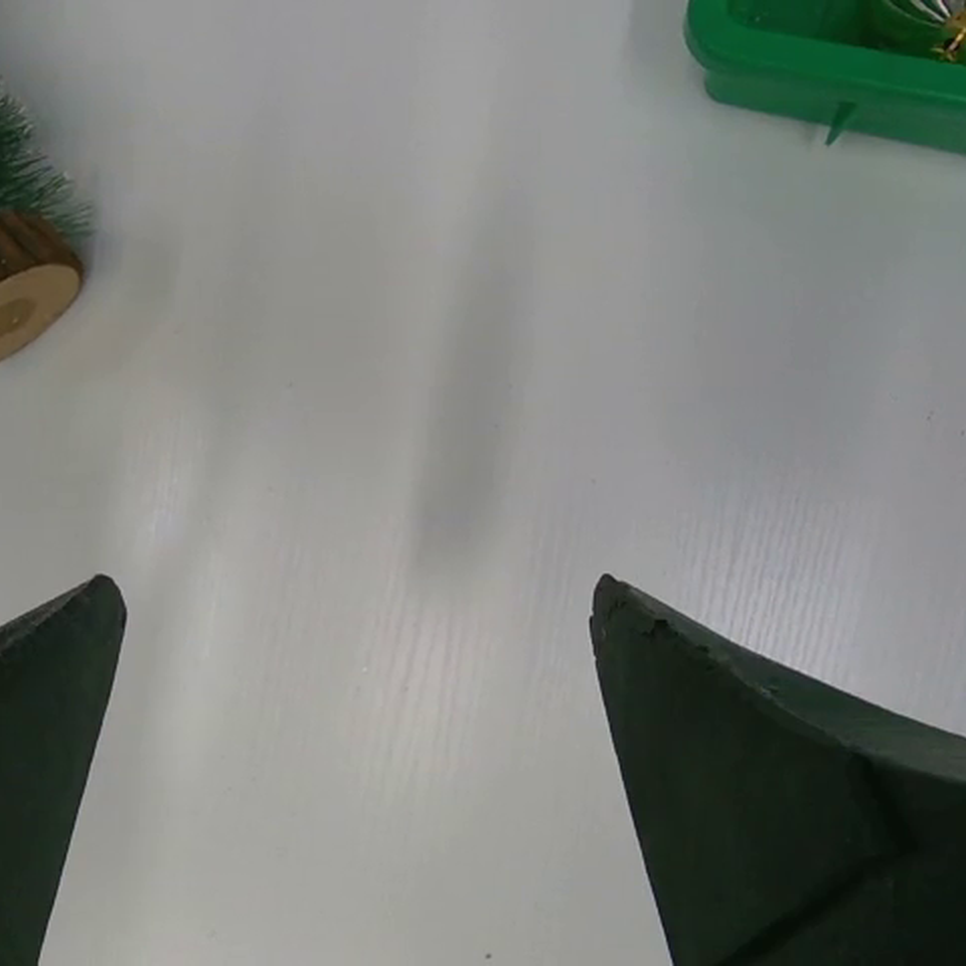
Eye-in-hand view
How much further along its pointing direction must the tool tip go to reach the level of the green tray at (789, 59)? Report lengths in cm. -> 18.2 centimetres.
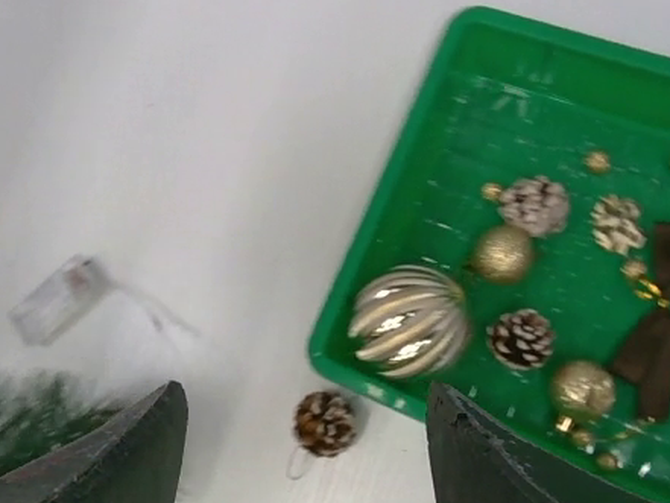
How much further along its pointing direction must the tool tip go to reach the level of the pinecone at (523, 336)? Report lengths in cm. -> 14.0 centimetres.
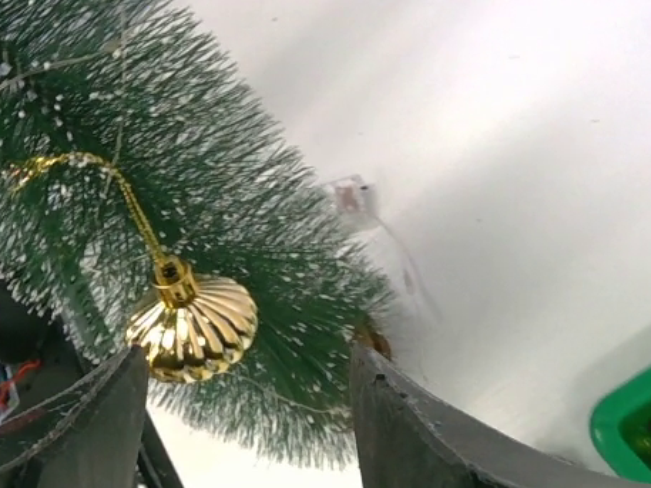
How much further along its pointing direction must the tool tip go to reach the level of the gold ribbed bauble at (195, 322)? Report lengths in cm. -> 1.1 centimetres.
